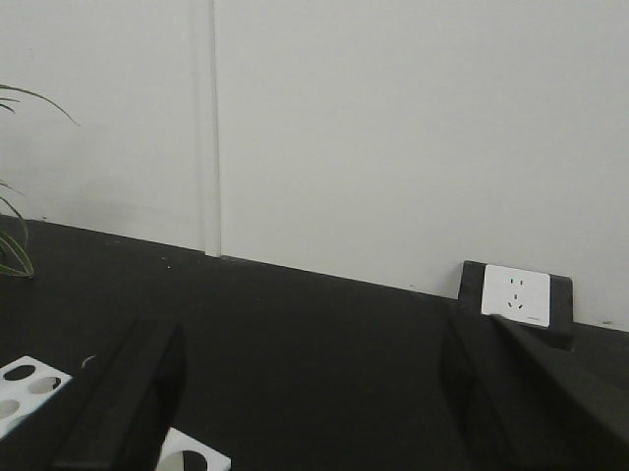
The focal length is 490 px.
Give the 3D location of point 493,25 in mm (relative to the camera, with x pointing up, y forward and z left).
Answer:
(256, 638, -236)

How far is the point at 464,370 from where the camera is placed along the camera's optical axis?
3.82 inches

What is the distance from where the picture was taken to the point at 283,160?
796 millimetres

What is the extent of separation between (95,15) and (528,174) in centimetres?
74.5

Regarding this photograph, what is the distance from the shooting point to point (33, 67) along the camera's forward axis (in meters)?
0.913

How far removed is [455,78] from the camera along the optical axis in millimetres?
672

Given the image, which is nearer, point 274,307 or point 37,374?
point 37,374

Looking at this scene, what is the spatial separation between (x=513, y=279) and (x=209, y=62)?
0.574 metres

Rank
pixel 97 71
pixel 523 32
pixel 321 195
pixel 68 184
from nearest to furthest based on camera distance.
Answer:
pixel 523 32
pixel 321 195
pixel 97 71
pixel 68 184

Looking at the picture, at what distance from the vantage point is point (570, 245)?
68.3cm

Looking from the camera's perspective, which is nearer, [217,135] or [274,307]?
[274,307]

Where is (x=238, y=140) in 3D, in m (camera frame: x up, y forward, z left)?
(0.134, 0.814, 0.126)

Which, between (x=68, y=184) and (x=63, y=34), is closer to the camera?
(x=63, y=34)

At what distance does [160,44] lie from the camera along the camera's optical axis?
2.657 feet

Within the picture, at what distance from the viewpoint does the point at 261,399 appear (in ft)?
1.715

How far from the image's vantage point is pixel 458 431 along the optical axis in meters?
0.489

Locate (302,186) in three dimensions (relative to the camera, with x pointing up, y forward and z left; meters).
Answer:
(0.055, 0.798, 0.018)

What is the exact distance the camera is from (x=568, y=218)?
2.209ft

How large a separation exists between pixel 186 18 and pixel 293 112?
0.757 feet

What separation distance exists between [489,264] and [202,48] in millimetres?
563

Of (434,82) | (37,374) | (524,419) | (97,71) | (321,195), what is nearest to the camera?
(524,419)

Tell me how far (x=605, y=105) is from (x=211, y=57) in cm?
57.2

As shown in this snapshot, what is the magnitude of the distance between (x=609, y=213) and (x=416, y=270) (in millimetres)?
277
